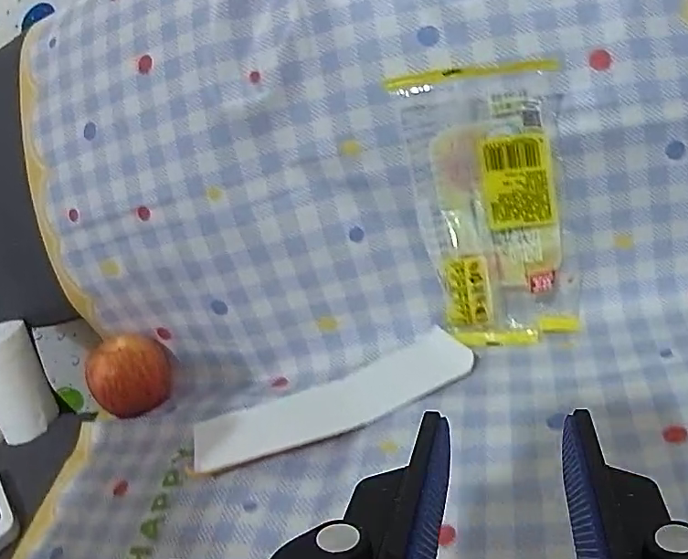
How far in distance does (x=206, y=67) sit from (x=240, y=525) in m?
0.308

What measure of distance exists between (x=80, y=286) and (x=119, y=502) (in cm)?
20.3

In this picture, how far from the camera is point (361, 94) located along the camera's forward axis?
380 millimetres

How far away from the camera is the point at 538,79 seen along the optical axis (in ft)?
1.134

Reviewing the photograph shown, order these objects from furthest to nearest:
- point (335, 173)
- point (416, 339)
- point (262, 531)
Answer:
point (416, 339) > point (335, 173) > point (262, 531)

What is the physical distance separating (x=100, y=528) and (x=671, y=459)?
1.276 ft

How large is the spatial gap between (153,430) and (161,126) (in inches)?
9.51

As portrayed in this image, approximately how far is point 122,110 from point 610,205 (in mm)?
386

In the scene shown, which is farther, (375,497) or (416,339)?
(416,339)

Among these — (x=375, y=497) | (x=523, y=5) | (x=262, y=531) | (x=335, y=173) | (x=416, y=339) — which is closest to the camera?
(x=375, y=497)

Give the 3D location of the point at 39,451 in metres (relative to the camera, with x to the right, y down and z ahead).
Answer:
(-0.310, 0.158, 0.478)

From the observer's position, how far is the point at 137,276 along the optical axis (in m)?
0.470

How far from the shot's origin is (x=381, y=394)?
1.278 ft

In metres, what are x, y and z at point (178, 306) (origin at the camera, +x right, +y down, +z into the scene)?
(-0.147, 0.022, 0.481)

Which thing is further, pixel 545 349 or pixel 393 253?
pixel 393 253

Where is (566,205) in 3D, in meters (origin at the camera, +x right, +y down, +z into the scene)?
(0.158, -0.054, 0.378)

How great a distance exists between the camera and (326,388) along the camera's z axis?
43.2 cm

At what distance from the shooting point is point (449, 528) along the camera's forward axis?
27.6 cm

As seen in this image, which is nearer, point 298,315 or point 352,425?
point 352,425

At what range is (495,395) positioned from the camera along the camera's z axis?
0.359 metres

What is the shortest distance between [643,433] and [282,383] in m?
0.296

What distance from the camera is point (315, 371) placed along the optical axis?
477 millimetres

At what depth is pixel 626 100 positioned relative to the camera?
13.03 inches
